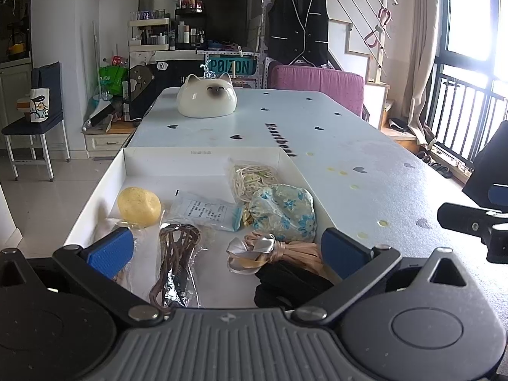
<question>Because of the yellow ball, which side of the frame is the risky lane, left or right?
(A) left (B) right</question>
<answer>A</answer>
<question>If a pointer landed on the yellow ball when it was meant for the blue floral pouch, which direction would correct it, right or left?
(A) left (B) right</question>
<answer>B</answer>
